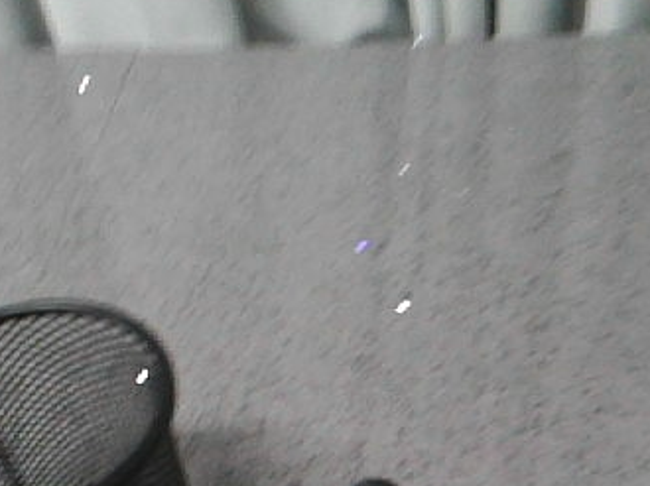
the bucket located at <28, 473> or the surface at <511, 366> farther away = surface at <511, 366>
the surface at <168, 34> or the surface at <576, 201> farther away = surface at <168, 34>
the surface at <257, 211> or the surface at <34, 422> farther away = surface at <257, 211>
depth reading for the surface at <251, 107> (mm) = 587
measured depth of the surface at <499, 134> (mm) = 544
